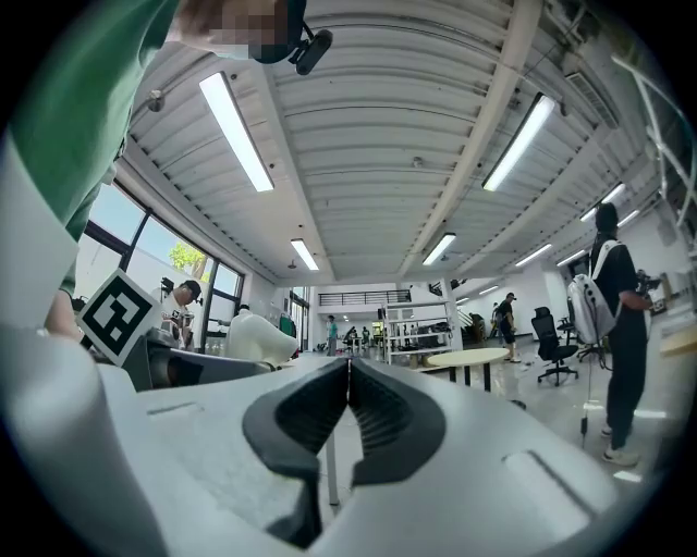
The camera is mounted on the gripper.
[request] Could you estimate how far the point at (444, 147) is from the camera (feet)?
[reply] I'd estimate 4.5 feet.
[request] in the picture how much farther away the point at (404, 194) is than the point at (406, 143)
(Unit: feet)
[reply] The point at (404, 194) sits 2.3 feet further back.
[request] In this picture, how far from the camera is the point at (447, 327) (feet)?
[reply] Somewhere near 12.5 feet.
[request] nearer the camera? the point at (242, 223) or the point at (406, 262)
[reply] The nearer one is the point at (242, 223).
